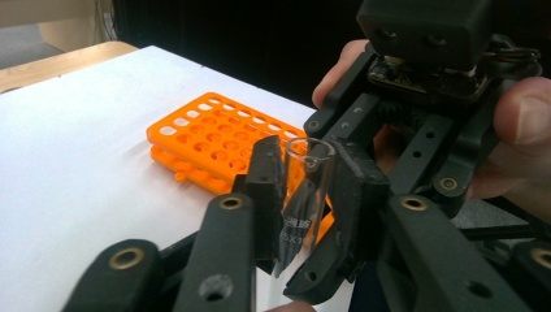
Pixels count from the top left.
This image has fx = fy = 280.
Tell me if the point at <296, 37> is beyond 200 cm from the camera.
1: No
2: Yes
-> 1: No
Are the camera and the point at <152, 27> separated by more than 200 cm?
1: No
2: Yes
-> 1: No
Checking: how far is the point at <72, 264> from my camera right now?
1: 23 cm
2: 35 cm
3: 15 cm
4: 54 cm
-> 1: 23 cm
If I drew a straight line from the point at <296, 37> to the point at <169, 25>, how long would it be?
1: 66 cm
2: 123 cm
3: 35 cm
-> 1: 66 cm
